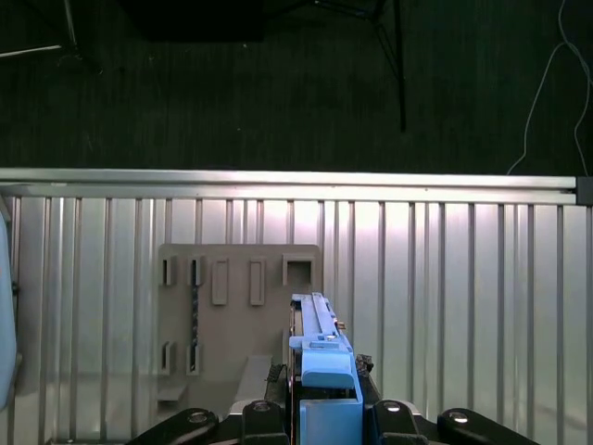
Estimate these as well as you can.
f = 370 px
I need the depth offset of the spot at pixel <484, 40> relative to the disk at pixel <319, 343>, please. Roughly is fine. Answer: 116 centimetres
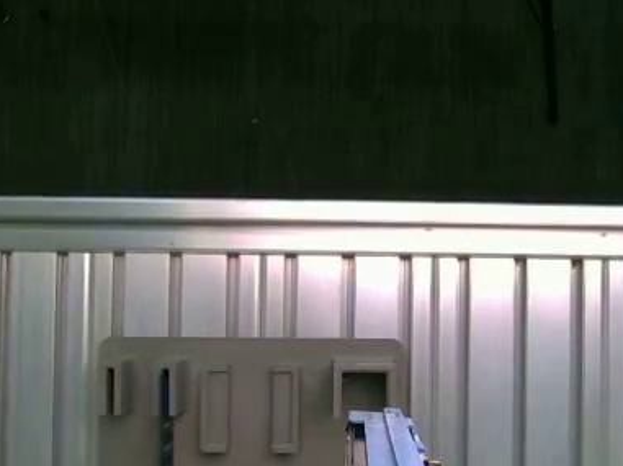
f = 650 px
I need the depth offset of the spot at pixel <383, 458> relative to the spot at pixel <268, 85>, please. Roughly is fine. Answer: -112 centimetres
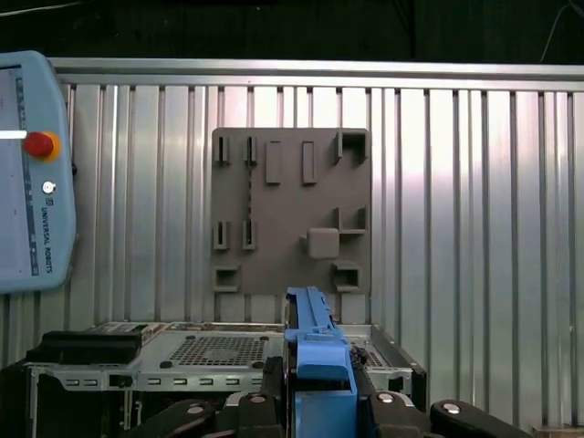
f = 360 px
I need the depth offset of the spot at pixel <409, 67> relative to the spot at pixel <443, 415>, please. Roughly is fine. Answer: 38 centimetres
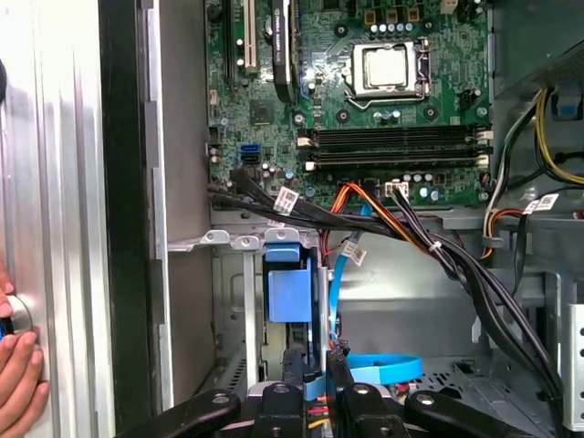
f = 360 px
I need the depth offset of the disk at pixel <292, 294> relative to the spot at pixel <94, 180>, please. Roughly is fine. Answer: -17 centimetres
